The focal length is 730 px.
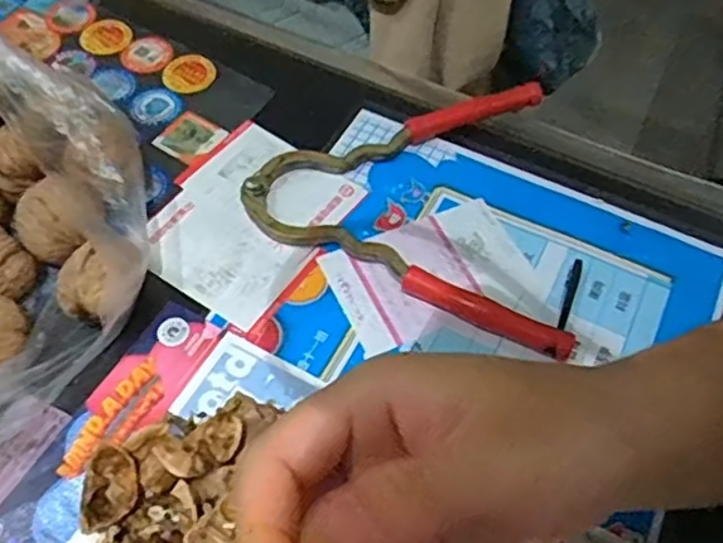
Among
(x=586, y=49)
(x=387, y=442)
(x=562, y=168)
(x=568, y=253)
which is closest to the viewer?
(x=387, y=442)

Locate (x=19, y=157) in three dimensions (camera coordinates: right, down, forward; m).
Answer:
(-0.156, -0.052, 0.332)

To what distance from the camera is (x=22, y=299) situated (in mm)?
330

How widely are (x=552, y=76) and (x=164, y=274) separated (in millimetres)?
549

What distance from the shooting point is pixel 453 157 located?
1.295 ft

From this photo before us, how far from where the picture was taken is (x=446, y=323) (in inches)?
13.25

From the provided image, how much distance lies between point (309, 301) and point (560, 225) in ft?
0.44

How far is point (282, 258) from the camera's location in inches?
13.90

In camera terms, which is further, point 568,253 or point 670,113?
point 670,113

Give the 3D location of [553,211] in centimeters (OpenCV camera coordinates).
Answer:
(9.9, -3.1, 37.7)

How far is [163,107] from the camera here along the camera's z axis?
409mm

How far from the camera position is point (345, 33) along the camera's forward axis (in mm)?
700

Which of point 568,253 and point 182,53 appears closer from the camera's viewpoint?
point 568,253

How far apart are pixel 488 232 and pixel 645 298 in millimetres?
81

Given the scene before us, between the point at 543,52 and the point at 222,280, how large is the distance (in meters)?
0.52

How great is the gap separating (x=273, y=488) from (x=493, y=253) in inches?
8.71

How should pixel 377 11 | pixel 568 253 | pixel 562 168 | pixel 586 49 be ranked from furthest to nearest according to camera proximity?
pixel 586 49 → pixel 377 11 → pixel 562 168 → pixel 568 253

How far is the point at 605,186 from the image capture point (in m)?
0.39

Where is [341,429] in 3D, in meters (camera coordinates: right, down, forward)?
(-0.005, 0.038, 0.173)

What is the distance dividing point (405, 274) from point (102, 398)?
144mm

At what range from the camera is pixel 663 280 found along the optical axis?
0.35 m

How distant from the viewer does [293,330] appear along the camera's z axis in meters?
0.33
